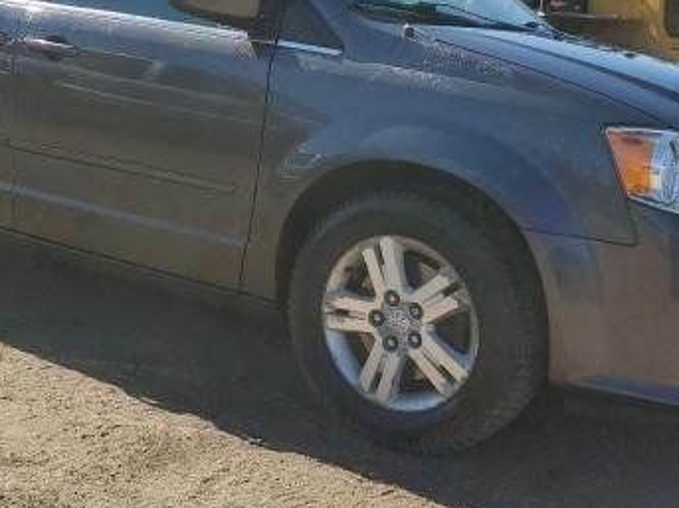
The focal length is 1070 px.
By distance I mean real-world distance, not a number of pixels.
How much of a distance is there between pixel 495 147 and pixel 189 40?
120 cm

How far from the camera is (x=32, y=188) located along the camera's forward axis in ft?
13.4

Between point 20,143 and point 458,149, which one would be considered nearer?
point 458,149

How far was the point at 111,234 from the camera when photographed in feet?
12.8

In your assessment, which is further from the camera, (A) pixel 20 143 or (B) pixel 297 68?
(A) pixel 20 143

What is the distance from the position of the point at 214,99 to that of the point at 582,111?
124cm

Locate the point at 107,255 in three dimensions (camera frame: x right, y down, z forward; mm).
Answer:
(-862, 7, 3960)

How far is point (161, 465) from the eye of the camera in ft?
10.3

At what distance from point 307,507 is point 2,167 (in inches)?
79.7

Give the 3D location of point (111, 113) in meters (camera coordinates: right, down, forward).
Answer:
(-0.82, -0.51, 3.81)

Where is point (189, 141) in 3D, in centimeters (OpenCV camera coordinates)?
(-52, -39, 364)

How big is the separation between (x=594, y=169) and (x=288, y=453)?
1.25 metres

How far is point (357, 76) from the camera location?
3361 millimetres

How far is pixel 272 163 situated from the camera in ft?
11.4

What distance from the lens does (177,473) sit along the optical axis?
3084 millimetres

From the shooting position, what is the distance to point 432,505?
3035 millimetres

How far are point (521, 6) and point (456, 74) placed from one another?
1516 millimetres

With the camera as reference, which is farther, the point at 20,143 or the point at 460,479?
the point at 20,143

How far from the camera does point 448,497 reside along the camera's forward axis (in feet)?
10.2

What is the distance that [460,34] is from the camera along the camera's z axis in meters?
3.45

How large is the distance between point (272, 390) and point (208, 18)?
1.33m
